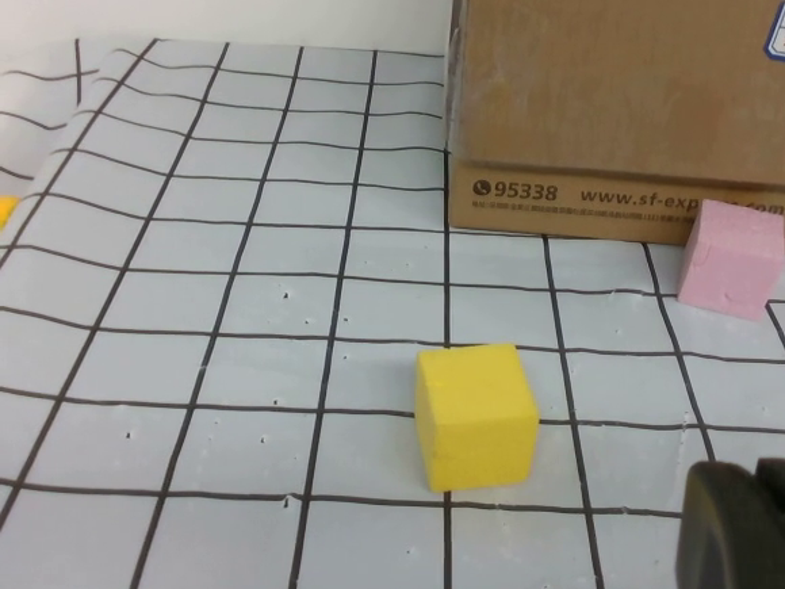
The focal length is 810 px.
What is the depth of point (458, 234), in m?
0.42
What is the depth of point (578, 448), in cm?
31.8
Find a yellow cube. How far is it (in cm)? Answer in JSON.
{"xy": [474, 415], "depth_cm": 27.9}
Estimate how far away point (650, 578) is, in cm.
27.7
